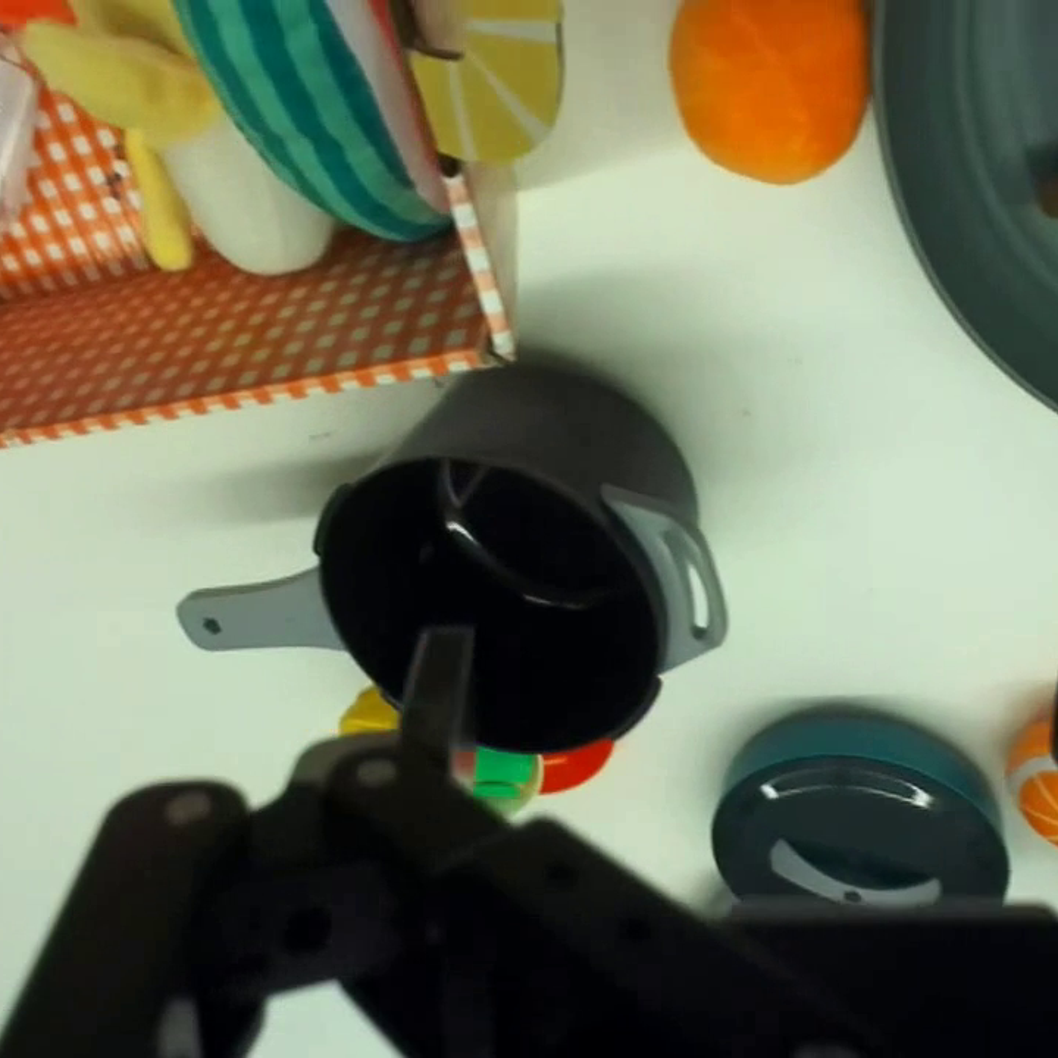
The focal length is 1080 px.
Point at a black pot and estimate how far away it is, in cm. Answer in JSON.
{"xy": [500, 589], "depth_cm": 41.9}
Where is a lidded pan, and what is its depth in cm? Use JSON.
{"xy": [860, 814], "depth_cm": 41.1}
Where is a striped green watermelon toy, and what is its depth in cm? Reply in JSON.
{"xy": [310, 109], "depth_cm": 25.8}
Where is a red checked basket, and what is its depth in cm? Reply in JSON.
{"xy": [160, 341], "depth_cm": 33.5}
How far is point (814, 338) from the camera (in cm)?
34.9
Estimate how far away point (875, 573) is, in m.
0.391
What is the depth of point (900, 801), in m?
0.402
